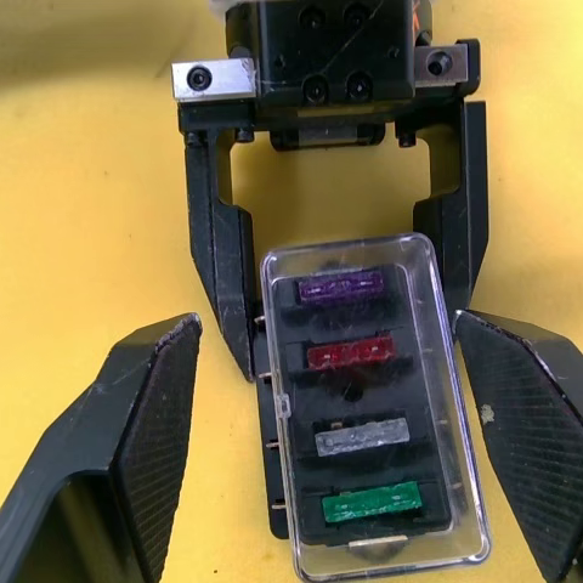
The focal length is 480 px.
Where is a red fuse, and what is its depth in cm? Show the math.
Position in the image: (377, 349)
Endpoints: (309, 361), (394, 346)
Size in the image = sqrt((394 - 309)^2 + (361 - 346)^2) = 86 px
True size ≈ 2.1 cm
Depth = focal length * true size / size in the image = 480 * 2.1 / 86 = 11.7 cm
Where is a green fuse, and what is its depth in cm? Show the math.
Position in the image: (401, 497)
Endpoints: (323, 511), (419, 494)
Size in the image = sqrt((419 - 323)^2 + (511 - 494)^2) = 97 px
True size ≈ 2.2 cm
Depth = focal length * true size / size in the image = 480 * 2.2 / 97 = 10.9 cm
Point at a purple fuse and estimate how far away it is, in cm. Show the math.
Position in the image: (361, 284)
Endpoints: (299, 292), (383, 283)
Size in the image = sqrt((383 - 299)^2 + (292 - 283)^2) = 84 px
True size ≈ 2.1 cm
Depth = focal length * true size / size in the image = 480 * 2.1 / 84 = 12.0 cm
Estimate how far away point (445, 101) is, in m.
0.126
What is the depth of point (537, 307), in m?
0.146
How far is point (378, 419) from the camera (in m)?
0.111
